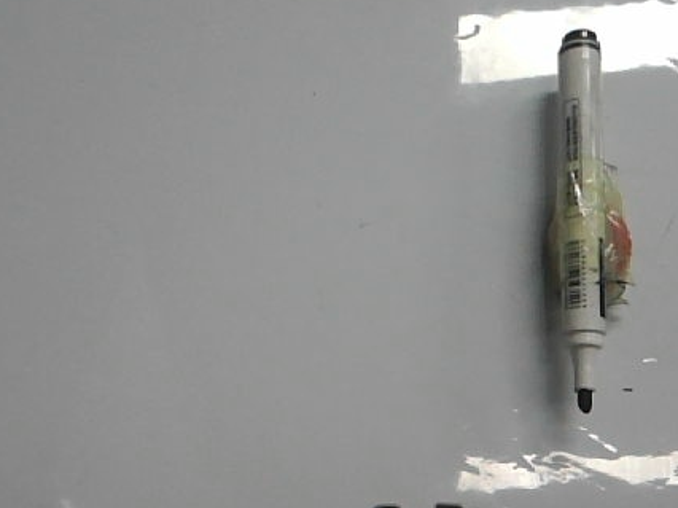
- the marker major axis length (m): 0.136
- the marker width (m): 0.017
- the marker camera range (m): 0.265
